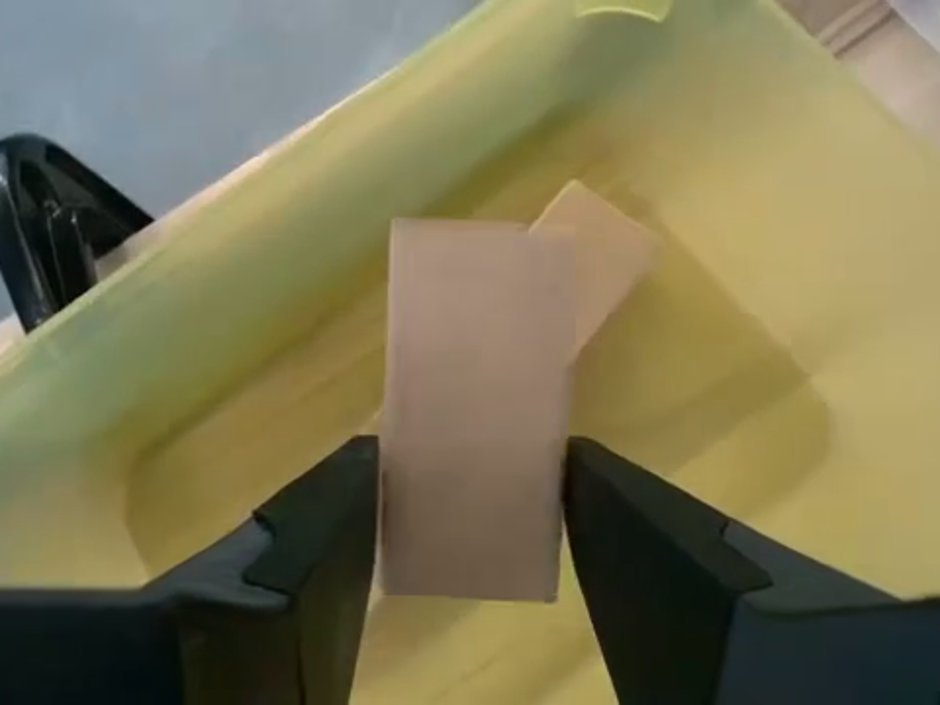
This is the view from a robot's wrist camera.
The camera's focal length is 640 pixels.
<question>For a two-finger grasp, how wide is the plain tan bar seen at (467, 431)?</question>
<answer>2.9 cm.</answer>
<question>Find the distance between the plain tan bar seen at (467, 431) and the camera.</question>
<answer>10.2 cm.</answer>
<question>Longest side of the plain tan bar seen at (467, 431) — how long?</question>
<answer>6.0 cm.</answer>
